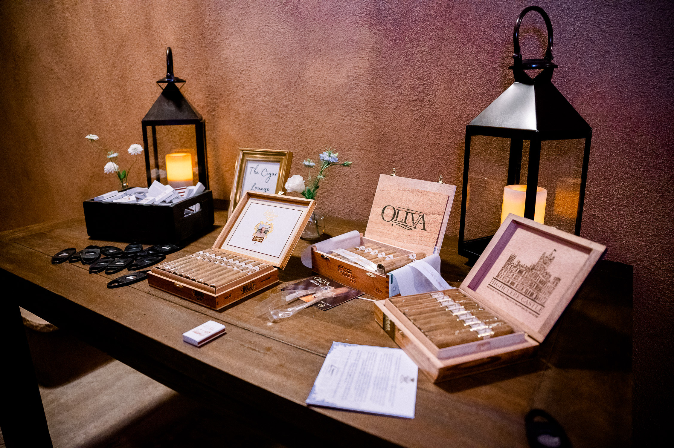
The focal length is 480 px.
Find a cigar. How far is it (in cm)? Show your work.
Location: (468, 336)
Opposite edges: (433, 342), (511, 328)
Apparent size = sqrt((511 - 433)^2 + (342 - 328)^2) = 79 px
Physical size ≈ 11.1 cm
Distance = focal length * physical size / apparent size = 480 * 11.1 / 79 = 67.4 cm
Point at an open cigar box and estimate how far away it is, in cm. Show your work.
Location: (493, 302)
Opposite edges: (408, 353), (598, 244)
Apparent size = sqrt((598 - 408)^2 + (353 - 244)^2) = 219 px
Physical size ≈ 33.1 cm
Distance = focal length * physical size / apparent size = 480 * 33.1 / 219 = 72.5 cm
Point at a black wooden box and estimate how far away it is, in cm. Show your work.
Location: (149, 219)
Opposite edges: (87, 222), (213, 218)
Apparent size = sqrt((213 - 87)^2 + (222 - 218)^2) = 126 px
Physical size ≈ 30.6 cm
Distance = focal length * physical size / apparent size = 480 * 30.6 / 126 = 116.6 cm
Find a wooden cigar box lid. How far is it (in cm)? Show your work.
Location: (530, 273)
Opposite edges: (474, 298), (598, 243)
Apparent size = sqrt((598 - 474)^2 + (298 - 243)^2) = 136 px
Physical size ≈ 21.2 cm
Distance = focal length * physical size / apparent size = 480 * 21.2 / 136 = 74.8 cm
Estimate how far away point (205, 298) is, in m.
0.840
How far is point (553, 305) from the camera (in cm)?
70.4
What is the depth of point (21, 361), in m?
1.142
